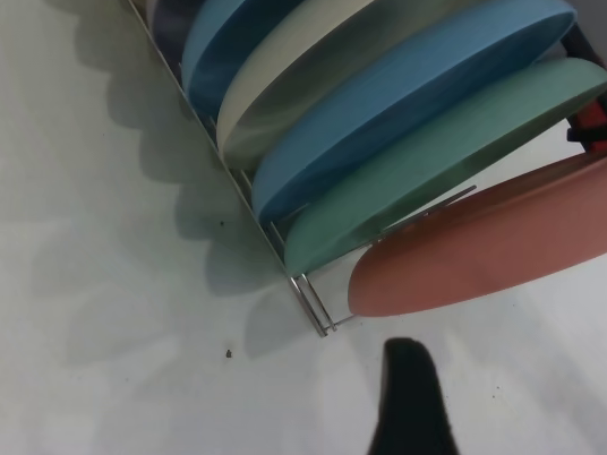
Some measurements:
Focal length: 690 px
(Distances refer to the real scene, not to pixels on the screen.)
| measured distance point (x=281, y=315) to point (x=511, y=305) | 0.24 m. |
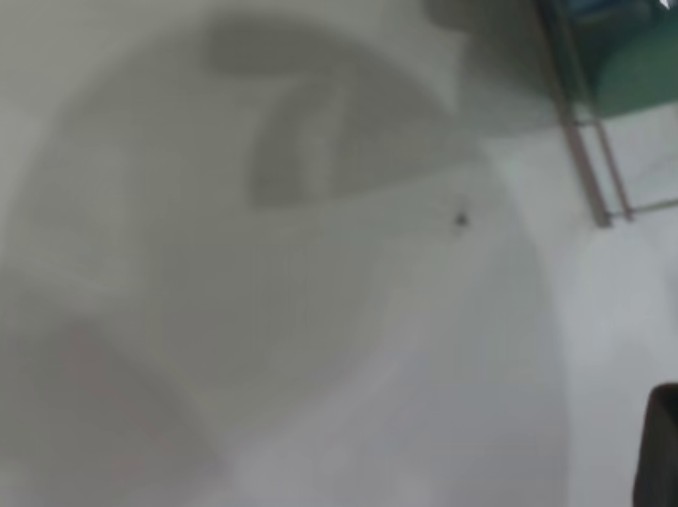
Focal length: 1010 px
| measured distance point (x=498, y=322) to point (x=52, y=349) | 0.16 m. |
